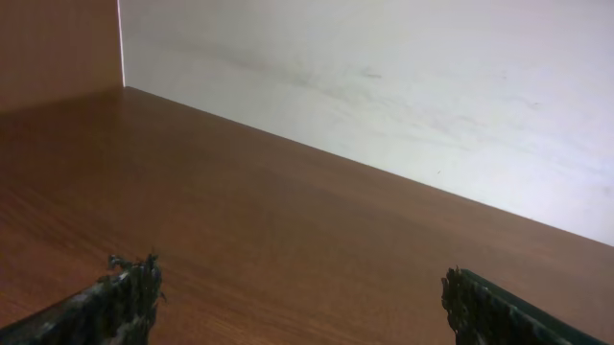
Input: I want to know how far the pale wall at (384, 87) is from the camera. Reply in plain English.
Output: It's roughly 0.561m from the lens.
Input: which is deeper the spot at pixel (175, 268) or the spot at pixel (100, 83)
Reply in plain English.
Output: The spot at pixel (100, 83) lies farther out.
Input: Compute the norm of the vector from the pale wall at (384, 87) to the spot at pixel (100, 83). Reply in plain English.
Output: 0.574m
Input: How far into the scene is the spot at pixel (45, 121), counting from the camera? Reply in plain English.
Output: That's 0.488m.
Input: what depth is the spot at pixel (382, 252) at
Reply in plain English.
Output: The camera is 0.404m from the spot at pixel (382, 252).
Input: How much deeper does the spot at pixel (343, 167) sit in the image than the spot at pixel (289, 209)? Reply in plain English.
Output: The gap is 0.159m.
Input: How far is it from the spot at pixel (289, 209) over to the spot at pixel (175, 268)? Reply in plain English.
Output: Straight line: 0.174m.
